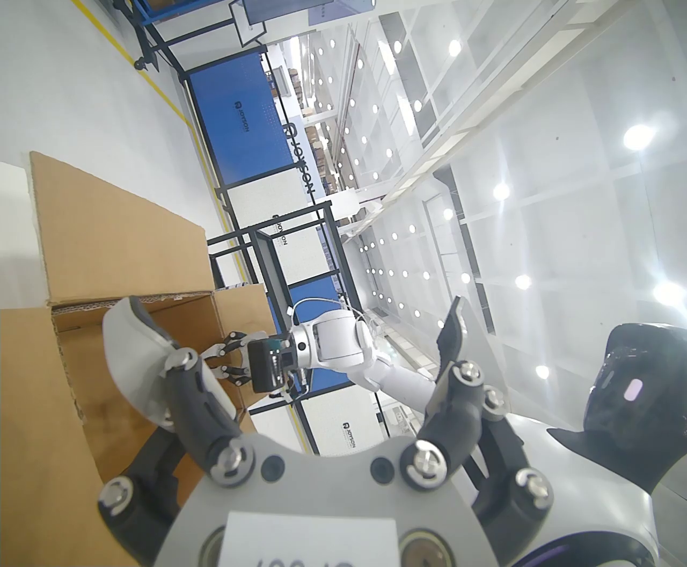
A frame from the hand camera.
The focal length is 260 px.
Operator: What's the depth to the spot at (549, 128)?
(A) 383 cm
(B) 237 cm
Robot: A
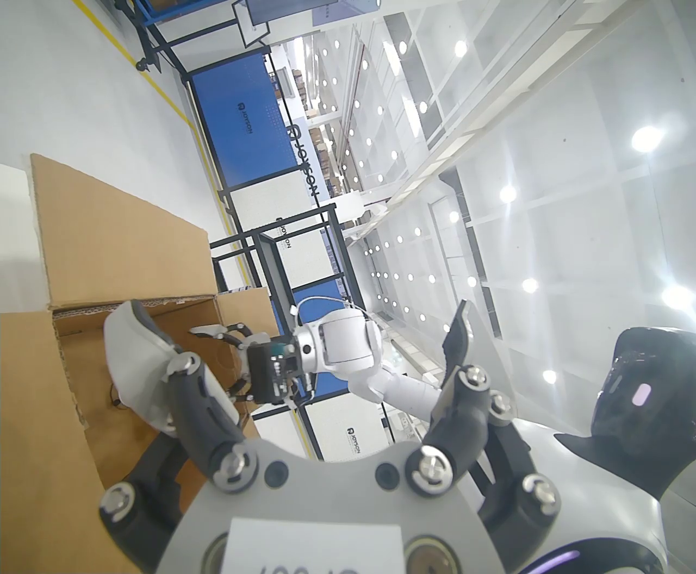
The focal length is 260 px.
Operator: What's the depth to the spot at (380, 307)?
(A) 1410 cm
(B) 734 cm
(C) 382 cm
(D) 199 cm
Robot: B
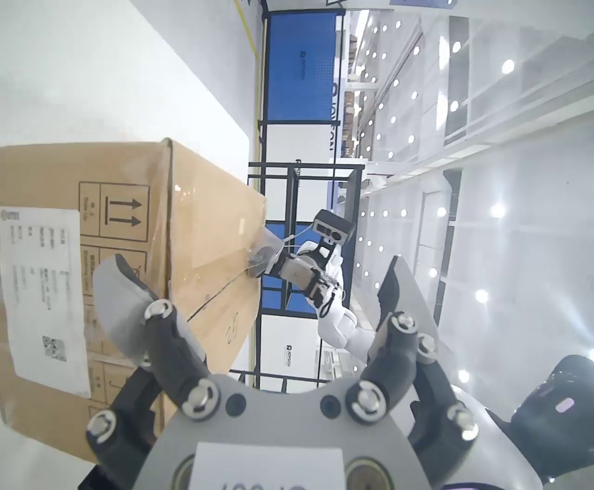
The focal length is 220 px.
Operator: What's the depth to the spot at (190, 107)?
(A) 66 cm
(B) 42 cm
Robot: B
